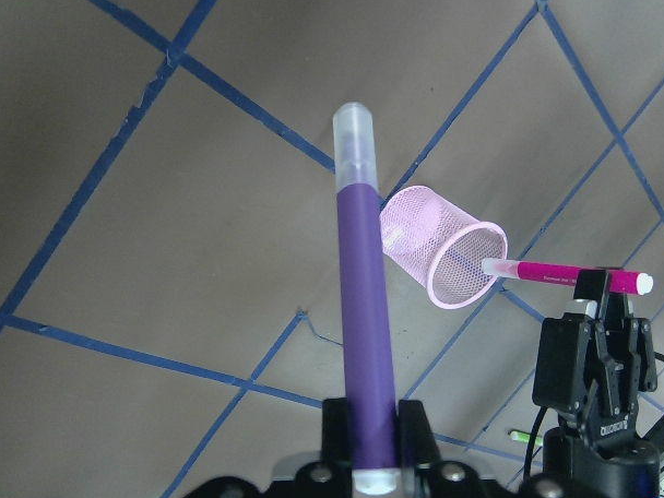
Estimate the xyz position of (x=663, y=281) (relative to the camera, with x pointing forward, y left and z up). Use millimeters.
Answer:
(890, -584, -57)

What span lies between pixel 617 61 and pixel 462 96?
21.7 centimetres

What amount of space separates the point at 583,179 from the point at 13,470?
694mm

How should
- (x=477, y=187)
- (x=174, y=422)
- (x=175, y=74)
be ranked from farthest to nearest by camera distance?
(x=477, y=187)
(x=174, y=422)
(x=175, y=74)

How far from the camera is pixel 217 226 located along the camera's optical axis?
1.409 ft

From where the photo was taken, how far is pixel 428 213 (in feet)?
1.54

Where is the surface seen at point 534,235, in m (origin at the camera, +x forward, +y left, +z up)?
(0.646, -0.258, 0.017)

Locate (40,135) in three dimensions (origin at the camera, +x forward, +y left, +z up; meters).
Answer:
(0.336, 0.193, 0.075)

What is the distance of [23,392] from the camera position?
421mm

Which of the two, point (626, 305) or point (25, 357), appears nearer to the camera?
point (626, 305)

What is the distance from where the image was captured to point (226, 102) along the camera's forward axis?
15.03 inches

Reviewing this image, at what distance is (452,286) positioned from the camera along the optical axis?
49.3 centimetres

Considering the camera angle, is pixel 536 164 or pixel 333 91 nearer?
pixel 333 91

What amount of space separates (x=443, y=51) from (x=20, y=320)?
415 mm

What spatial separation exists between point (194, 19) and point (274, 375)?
0.36 metres

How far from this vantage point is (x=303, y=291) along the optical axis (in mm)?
509

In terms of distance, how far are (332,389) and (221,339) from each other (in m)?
0.18

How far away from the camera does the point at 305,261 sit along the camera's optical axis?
0.49 meters

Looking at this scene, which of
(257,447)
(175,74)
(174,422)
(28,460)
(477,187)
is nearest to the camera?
(175,74)

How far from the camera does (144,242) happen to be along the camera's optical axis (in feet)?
1.33

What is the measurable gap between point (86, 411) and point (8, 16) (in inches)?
12.92

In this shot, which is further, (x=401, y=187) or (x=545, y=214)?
(x=545, y=214)

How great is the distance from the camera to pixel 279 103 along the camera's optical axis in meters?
0.40
